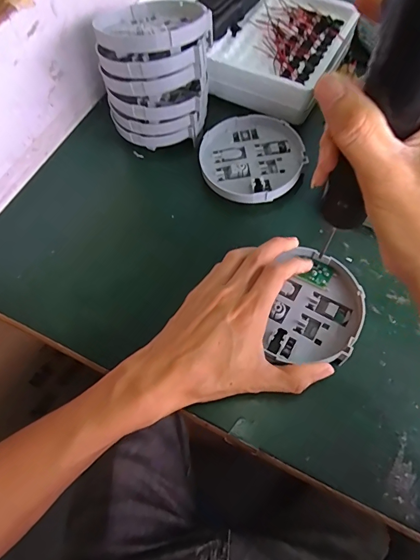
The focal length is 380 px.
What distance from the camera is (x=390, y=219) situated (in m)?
0.20

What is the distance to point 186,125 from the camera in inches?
15.65

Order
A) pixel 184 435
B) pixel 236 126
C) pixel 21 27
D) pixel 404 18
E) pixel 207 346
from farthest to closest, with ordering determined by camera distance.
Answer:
pixel 184 435 → pixel 236 126 → pixel 21 27 → pixel 207 346 → pixel 404 18

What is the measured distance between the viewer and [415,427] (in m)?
0.30

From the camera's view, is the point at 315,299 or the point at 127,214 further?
the point at 127,214

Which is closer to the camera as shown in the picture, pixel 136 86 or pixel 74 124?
pixel 136 86

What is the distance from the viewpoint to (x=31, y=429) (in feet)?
0.95

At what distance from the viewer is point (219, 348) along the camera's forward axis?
28.0cm

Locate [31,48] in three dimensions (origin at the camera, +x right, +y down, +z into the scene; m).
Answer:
(-0.162, -0.210, 0.347)

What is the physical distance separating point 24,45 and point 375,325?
0.40m

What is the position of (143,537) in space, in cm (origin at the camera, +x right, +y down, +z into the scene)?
(-7.7, 29.6, 44.3)

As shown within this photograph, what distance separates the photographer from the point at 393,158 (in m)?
0.19

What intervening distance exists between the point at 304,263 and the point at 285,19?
1.018ft

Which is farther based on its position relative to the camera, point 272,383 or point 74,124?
point 74,124

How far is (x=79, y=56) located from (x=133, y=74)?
102 mm

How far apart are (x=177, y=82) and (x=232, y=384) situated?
0.916 feet

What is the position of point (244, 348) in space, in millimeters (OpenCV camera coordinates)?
(25, 50, 283)

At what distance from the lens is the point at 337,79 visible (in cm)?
19.0

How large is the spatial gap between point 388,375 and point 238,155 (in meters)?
0.26

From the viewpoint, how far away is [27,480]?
0.27 meters

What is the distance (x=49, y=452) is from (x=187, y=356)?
11.6 centimetres

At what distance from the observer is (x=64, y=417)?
0.28 meters

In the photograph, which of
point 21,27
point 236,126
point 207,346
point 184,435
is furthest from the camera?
point 184,435
